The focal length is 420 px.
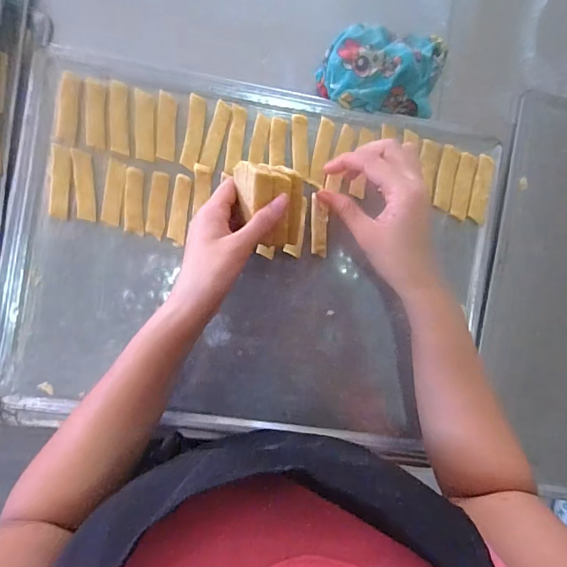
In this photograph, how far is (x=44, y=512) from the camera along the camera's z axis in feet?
0.89

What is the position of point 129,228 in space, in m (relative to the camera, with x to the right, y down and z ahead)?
(-0.148, -0.053, 0.401)

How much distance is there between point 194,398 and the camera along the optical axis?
0.40m

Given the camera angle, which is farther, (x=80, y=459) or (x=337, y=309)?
(x=337, y=309)

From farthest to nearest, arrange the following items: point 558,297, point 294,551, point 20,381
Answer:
point 558,297, point 20,381, point 294,551

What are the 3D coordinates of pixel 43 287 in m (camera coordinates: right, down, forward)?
(-0.227, 0.004, 0.392)

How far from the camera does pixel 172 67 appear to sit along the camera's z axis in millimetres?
411

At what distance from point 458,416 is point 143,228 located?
32.6 cm

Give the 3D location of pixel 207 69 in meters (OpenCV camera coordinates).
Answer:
(-0.075, -0.214, 0.416)

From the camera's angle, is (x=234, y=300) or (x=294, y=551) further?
(x=234, y=300)

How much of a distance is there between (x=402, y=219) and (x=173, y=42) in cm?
30.1

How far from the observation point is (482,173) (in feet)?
1.39

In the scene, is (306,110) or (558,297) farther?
(558,297)

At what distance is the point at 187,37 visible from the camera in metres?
0.43

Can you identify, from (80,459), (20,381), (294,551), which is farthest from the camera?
(20,381)

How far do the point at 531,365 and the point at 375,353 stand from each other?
7.85 inches

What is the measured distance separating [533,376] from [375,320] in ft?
0.70

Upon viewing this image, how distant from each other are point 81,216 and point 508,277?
456mm

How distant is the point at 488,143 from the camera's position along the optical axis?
1.405ft

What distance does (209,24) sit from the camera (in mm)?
433

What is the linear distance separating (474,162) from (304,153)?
174 mm

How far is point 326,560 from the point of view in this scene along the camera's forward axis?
200 millimetres

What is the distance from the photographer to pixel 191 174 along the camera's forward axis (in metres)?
0.40
